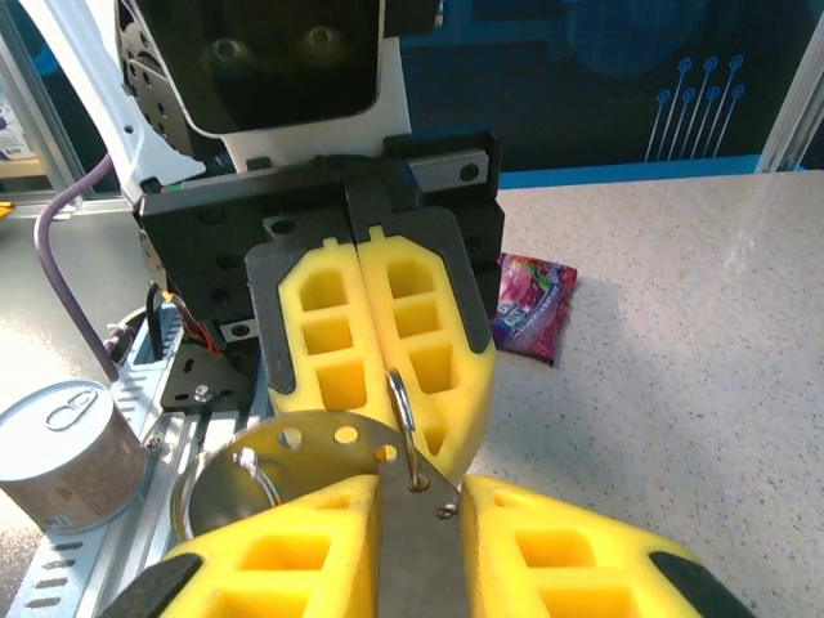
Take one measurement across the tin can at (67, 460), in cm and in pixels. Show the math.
True size ~ 9.4 cm
Edge pixels: (27, 396), (104, 519)
Size in the image = sqrt((104 - 27)**2 + (519 - 396)**2) = 145 px
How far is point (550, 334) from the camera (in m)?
0.43
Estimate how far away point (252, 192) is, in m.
0.13
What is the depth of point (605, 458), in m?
0.36
